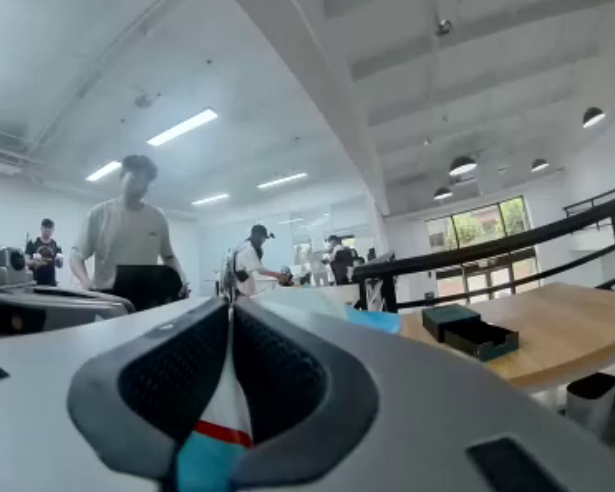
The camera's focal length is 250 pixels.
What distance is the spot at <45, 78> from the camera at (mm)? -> I'd estimate 1506 mm.
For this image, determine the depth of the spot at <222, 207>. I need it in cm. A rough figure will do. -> Close to 652 cm.
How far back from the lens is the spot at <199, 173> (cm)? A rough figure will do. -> It's 573 cm away.
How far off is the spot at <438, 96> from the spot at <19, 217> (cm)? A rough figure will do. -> Around 846 cm.
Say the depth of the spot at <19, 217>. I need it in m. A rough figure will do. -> Close to 2.84 m.
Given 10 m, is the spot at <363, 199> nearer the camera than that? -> Yes
